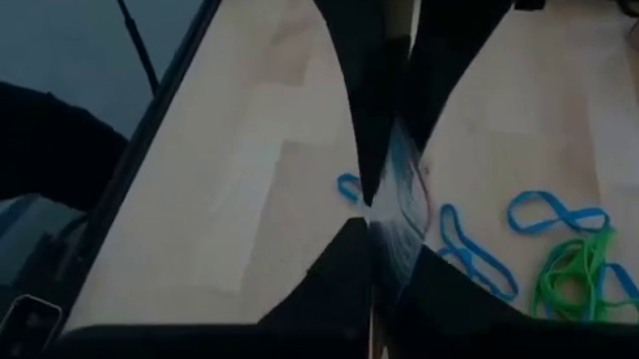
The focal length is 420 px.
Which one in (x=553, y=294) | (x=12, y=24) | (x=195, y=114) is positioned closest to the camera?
(x=553, y=294)

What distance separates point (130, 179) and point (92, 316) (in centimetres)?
11.3

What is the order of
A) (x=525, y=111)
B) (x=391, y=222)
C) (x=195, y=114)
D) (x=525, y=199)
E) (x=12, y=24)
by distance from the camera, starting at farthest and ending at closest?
(x=12, y=24) > (x=195, y=114) > (x=525, y=111) > (x=525, y=199) > (x=391, y=222)

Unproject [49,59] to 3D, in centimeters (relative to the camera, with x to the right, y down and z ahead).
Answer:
(-92.7, -41.2, 144.6)

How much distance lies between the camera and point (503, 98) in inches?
14.93

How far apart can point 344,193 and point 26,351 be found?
0.24 meters

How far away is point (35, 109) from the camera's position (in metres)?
0.65

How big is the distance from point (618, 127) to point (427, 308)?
38.3cm

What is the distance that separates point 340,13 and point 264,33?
0.36 metres

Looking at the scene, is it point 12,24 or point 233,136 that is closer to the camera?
point 233,136

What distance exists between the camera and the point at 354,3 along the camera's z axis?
105 mm

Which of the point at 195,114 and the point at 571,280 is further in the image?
the point at 195,114

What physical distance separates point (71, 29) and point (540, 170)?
66.26 inches

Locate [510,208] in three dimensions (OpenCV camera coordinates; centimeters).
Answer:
(14.7, 2.2, 32.4)

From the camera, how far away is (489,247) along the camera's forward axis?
1.024 ft

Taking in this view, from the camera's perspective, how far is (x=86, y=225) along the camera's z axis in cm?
34.3

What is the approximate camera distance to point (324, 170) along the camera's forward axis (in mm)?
356

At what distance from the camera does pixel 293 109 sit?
39.0 cm

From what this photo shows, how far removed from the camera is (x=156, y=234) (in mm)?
338

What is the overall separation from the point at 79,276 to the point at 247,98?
7.99 inches

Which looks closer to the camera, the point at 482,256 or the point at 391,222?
the point at 391,222

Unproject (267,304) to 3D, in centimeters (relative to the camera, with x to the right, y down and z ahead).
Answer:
(-3.7, 8.9, 30.4)

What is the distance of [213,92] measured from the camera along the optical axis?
409mm
